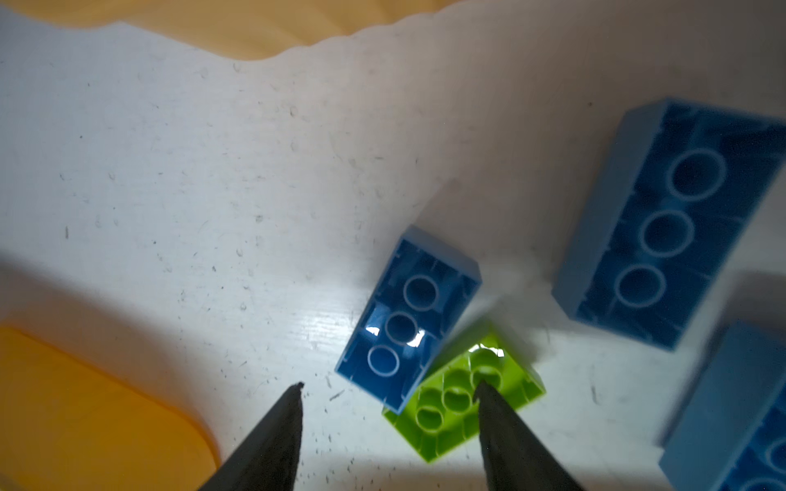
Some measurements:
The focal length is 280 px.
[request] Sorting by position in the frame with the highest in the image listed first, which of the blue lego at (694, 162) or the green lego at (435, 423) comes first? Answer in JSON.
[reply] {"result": "the blue lego"}
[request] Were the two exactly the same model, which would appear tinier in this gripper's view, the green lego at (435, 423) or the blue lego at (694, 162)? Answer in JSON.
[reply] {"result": "the green lego"}
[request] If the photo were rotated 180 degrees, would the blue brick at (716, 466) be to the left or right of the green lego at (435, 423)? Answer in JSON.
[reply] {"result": "left"}
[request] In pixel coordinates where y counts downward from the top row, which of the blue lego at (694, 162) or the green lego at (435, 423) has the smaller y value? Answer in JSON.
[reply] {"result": "the blue lego"}
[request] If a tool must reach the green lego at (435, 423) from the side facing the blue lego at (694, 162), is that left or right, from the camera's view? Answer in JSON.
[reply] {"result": "right"}
